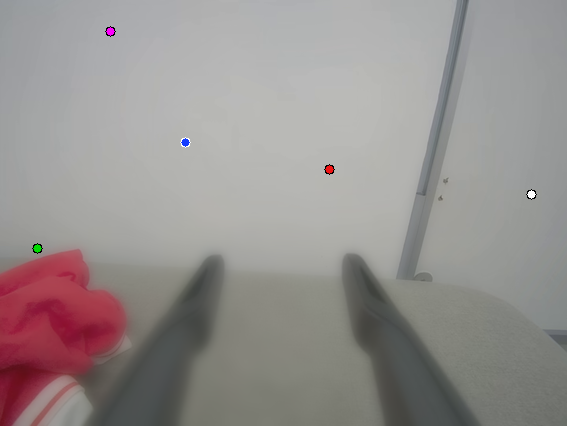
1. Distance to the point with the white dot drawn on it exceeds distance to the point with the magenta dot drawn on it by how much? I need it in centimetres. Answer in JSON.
{"answer_cm": 17.1}
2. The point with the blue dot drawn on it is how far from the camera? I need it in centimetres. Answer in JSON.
{"answer_cm": 53.0}
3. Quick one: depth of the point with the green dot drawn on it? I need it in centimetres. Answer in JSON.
{"answer_cm": 59.4}
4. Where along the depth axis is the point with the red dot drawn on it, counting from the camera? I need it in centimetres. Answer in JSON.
{"answer_cm": 55.8}
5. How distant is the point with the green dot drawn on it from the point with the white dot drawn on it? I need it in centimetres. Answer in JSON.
{"answer_cm": 106.3}
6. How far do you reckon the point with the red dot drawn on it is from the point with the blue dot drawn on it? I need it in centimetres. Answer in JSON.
{"answer_cm": 27.1}
